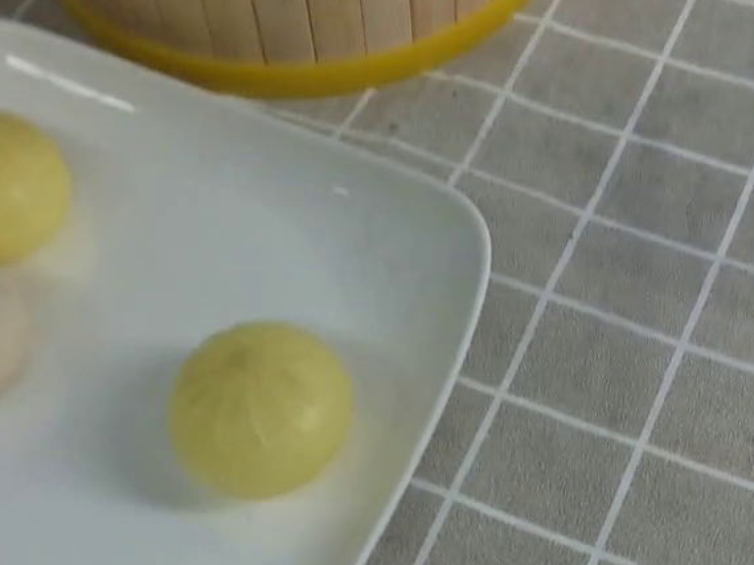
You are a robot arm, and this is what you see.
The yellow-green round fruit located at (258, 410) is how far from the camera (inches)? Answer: 13.6 in.
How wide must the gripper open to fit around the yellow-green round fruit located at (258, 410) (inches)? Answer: 2.1 in.
